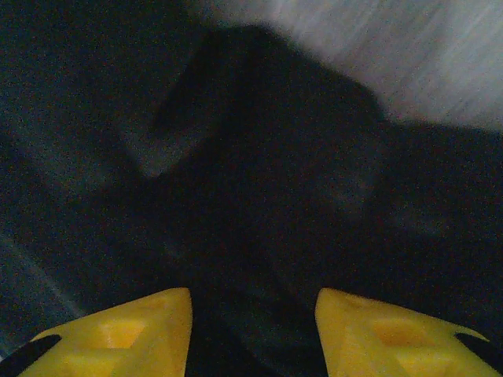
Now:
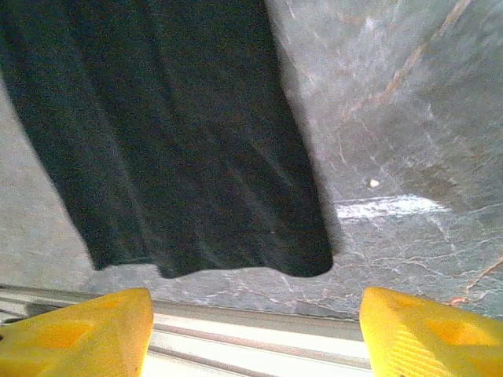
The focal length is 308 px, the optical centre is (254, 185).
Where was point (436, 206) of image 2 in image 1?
out of view
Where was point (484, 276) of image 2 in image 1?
out of view
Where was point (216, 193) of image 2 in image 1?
out of view
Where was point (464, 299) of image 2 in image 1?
out of view
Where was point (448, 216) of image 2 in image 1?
out of view
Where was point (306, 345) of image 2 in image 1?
out of view
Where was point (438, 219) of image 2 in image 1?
out of view
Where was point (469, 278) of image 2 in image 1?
out of view
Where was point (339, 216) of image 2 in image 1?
out of view
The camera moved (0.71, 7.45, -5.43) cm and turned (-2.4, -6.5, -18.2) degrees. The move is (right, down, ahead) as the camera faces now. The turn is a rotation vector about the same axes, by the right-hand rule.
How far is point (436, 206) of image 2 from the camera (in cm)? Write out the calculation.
Same point in image 1: out of view, so can't triangulate
Estimated depth ≈ 12.5 cm
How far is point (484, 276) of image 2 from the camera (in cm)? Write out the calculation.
Same point in image 1: out of view, so can't triangulate
Estimated depth ≈ 12.5 cm
